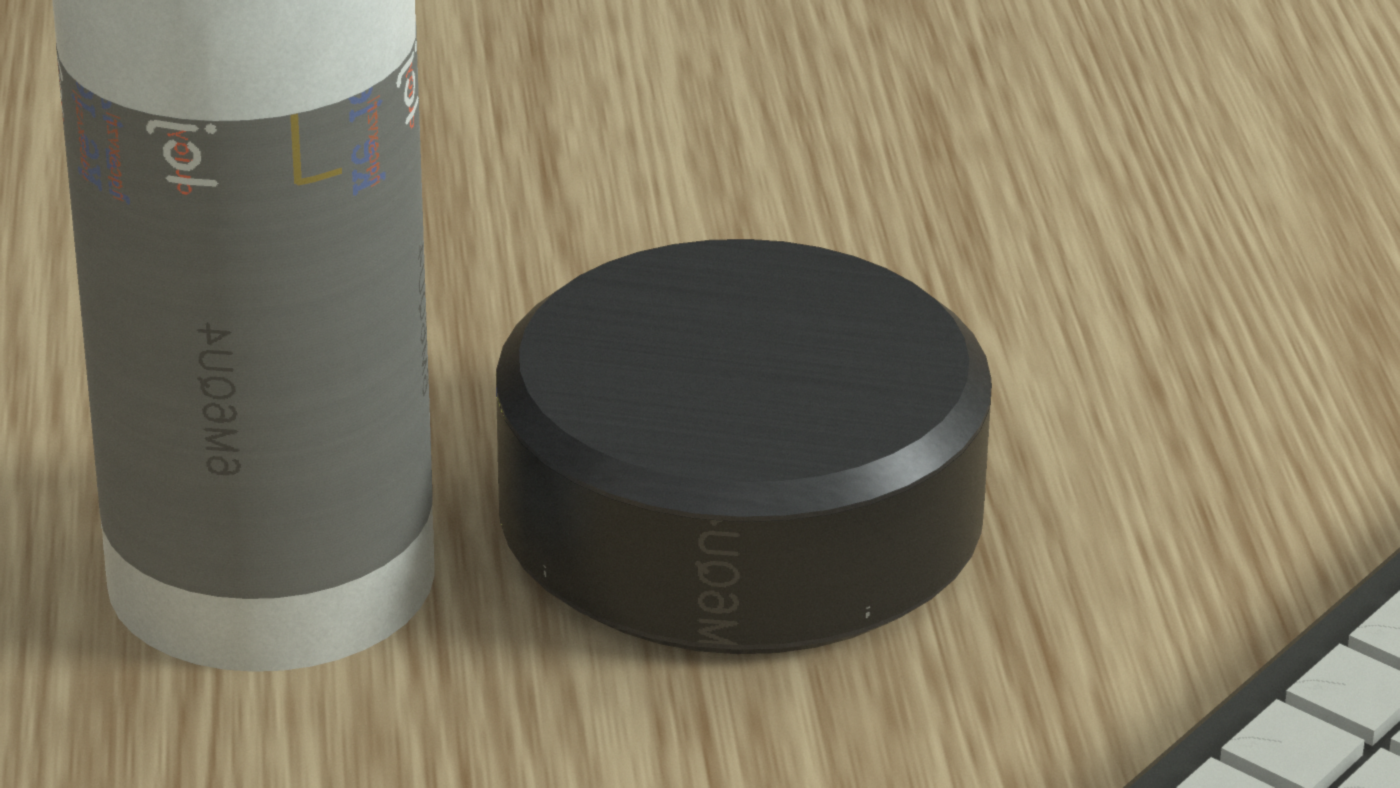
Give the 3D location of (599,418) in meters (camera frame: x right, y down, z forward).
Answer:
(-0.017, 0.004, 0.630)

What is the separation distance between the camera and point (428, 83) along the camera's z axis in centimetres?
79.9

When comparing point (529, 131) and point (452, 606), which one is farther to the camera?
point (529, 131)

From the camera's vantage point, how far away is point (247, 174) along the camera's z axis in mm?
576

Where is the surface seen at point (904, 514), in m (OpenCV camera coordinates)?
(0.034, 0.020, 0.624)

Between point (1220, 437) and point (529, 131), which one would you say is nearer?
point (1220, 437)

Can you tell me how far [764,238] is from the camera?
747 millimetres

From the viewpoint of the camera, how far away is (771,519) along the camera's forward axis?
0.61m

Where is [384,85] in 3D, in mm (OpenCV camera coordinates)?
(-49, -48, 583)

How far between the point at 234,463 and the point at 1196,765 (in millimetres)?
160

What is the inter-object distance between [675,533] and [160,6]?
12.4cm

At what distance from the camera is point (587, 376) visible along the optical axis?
640 mm

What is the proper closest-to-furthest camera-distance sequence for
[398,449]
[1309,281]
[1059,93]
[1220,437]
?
[398,449] → [1220,437] → [1309,281] → [1059,93]

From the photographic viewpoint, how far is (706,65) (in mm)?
807

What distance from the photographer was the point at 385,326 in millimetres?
605

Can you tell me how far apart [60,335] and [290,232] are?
14.4 cm

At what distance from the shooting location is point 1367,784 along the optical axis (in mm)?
580

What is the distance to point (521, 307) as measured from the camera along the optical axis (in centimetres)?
72.5

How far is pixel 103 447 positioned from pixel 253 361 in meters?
0.04

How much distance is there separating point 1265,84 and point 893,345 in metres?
0.18

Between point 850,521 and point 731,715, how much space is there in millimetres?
37

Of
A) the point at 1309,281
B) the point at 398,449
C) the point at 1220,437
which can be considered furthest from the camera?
the point at 1309,281
